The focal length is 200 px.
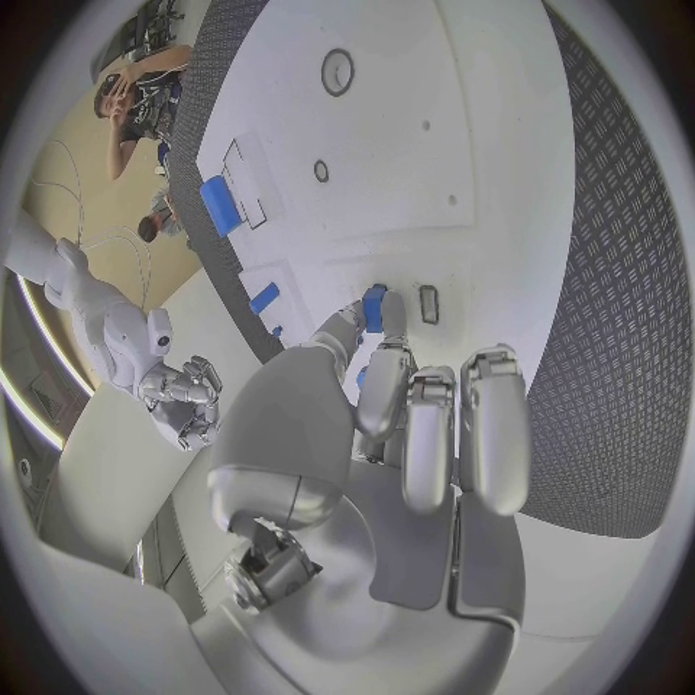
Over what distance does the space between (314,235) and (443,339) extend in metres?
0.119

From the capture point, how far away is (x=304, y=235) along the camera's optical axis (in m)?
0.157

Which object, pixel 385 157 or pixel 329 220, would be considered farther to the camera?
pixel 329 220

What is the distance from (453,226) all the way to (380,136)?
0.054m

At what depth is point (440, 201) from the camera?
0.276ft

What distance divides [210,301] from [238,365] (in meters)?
0.400

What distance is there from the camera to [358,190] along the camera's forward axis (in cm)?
10.7

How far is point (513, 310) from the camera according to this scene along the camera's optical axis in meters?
0.091

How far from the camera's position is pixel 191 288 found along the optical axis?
0.978 m

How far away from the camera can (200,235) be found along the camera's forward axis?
0.337m

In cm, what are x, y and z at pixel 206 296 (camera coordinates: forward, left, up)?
(104.4, 91.3, 27.1)

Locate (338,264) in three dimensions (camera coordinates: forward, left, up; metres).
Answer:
(0.154, 0.010, 0.055)

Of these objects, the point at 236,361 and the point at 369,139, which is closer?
the point at 369,139

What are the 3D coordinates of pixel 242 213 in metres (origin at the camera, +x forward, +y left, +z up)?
(0.194, 0.128, 0.129)

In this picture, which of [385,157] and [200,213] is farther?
[200,213]

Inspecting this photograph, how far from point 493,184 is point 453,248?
0.035 metres

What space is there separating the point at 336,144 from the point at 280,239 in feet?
0.354

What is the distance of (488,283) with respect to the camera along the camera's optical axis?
9.2cm

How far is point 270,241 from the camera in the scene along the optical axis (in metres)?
0.194

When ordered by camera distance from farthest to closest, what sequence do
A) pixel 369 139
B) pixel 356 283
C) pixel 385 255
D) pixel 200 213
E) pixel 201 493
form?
1. pixel 201 493
2. pixel 200 213
3. pixel 356 283
4. pixel 385 255
5. pixel 369 139

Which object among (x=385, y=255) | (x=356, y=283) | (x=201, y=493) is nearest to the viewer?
(x=385, y=255)

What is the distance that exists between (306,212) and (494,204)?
0.130 m

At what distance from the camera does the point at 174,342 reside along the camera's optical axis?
36.70 inches
